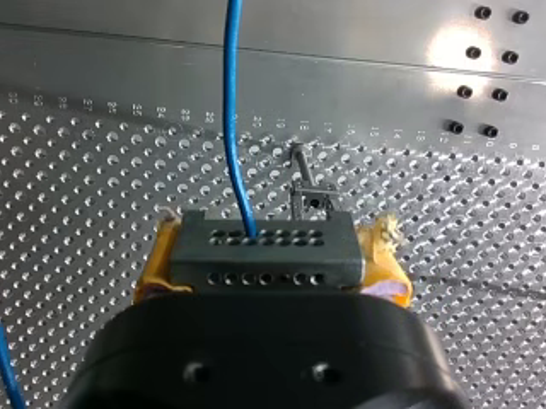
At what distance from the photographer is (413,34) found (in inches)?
16.07

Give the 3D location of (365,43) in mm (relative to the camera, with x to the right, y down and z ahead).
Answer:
(74, -128, 409)

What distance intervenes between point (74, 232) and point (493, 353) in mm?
428

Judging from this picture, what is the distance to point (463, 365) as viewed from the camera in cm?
52.7

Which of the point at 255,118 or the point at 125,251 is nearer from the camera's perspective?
the point at 255,118

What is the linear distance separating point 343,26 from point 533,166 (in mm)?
207

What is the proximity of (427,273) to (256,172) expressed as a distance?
0.623 ft

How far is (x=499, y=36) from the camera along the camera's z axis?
0.411 metres

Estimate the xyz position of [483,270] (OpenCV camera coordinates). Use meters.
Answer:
(0.199, 0.062, 0.488)

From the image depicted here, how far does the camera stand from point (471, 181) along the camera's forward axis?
455 mm

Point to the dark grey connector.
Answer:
(249, 247)

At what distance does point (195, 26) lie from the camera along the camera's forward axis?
15.76 inches

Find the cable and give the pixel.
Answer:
(231,120)

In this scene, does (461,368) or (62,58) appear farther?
(461,368)

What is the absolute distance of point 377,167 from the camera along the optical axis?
1.468 ft

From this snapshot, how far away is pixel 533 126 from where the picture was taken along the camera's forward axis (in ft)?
1.439

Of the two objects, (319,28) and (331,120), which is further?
(331,120)

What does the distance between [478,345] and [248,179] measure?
29.1 centimetres

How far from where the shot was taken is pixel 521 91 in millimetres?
427
